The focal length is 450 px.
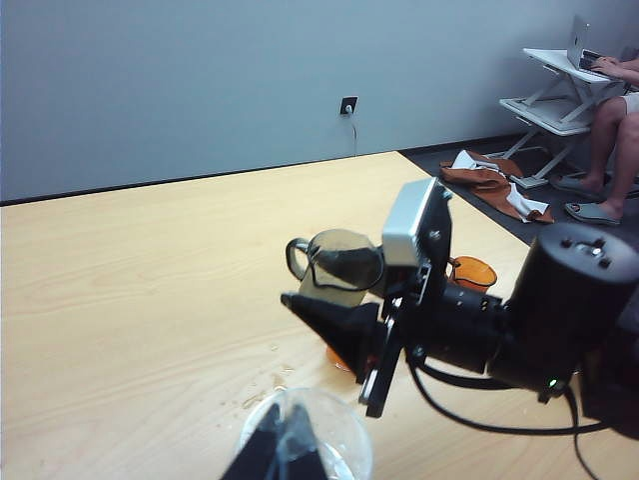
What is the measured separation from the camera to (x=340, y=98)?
2307mm

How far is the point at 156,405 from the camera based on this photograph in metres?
0.430

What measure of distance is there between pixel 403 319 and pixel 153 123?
180.7cm

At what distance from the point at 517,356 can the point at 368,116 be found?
232.3 cm

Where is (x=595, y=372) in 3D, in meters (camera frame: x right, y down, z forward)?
(0.166, 0.081, 0.282)

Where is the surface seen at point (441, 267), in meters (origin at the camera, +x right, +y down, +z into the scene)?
(0.077, 0.018, 0.308)

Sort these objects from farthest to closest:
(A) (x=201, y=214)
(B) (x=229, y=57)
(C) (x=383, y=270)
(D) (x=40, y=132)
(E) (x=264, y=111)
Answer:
(E) (x=264, y=111), (B) (x=229, y=57), (D) (x=40, y=132), (A) (x=201, y=214), (C) (x=383, y=270)

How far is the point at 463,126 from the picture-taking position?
299.0 cm

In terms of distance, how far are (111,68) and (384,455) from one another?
5.550ft

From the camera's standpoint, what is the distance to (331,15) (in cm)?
199.6

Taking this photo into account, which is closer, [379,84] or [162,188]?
[162,188]

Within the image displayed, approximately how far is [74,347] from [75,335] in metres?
0.016

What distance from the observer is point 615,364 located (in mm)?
277

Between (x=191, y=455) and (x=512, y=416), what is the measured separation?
13.21 inches

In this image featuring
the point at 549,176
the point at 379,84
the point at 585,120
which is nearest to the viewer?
the point at 379,84

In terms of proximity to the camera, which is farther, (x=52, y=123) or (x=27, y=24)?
(x=52, y=123)

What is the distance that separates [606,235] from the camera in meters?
0.281

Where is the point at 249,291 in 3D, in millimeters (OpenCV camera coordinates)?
(-100, 63, 572)

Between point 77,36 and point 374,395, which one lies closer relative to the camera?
point 374,395

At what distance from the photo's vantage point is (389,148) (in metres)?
2.748

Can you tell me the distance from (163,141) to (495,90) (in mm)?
2098

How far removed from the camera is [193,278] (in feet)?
1.879

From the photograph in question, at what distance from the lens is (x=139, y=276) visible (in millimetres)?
557
